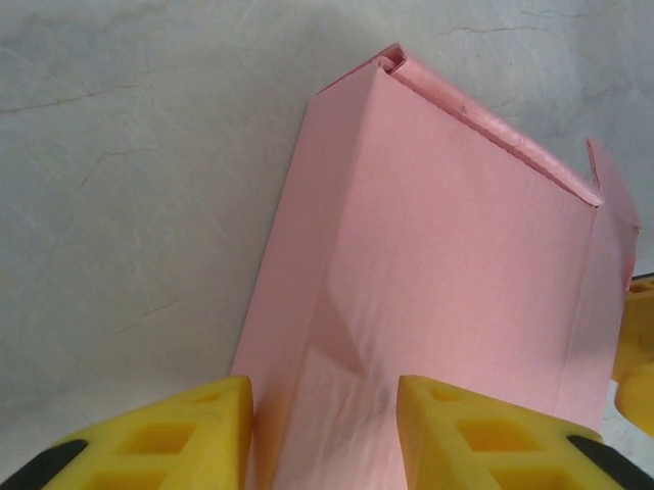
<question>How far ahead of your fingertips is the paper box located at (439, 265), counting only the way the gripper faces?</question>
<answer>Roughly 2.3 cm.</answer>
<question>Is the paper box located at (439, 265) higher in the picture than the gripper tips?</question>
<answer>Yes.</answer>
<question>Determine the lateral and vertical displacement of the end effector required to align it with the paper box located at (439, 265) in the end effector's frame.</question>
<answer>3.0 cm to the right, 2.2 cm up.</answer>
